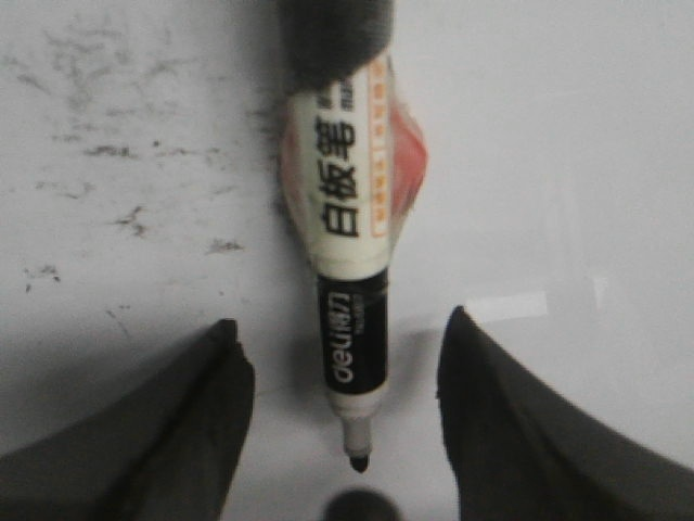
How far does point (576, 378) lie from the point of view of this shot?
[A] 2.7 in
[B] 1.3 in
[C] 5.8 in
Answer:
[C]
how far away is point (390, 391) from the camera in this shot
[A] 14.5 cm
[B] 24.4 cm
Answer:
[A]
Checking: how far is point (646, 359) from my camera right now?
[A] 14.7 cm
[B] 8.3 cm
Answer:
[A]
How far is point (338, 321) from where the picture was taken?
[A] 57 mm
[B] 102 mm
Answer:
[B]
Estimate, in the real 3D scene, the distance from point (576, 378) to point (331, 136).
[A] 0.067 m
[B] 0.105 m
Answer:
[B]
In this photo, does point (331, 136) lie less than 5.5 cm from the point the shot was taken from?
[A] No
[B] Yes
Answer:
[A]
